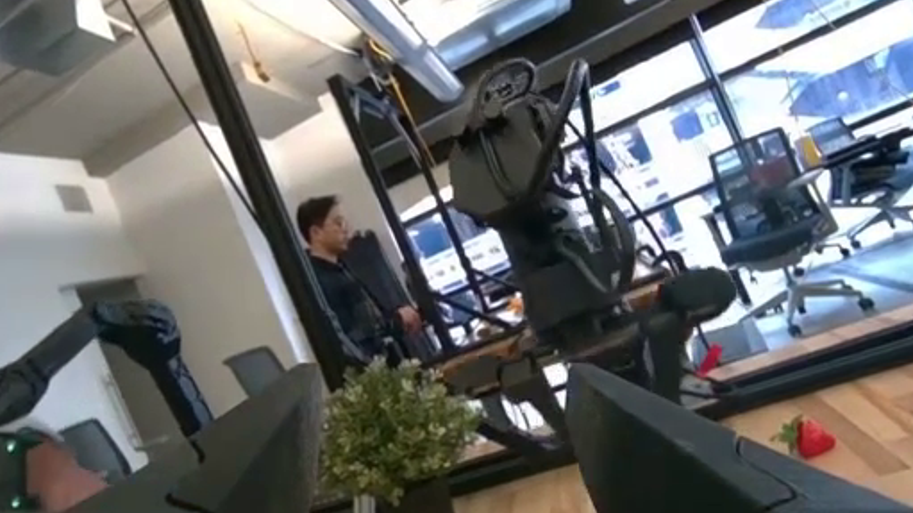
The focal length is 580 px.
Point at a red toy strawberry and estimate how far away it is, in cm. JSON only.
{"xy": [803, 435], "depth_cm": 53.1}
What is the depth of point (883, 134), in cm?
383.8
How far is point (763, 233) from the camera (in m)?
3.538
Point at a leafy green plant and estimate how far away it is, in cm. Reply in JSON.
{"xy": [397, 424], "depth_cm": 62.8}
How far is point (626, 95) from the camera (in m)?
4.215
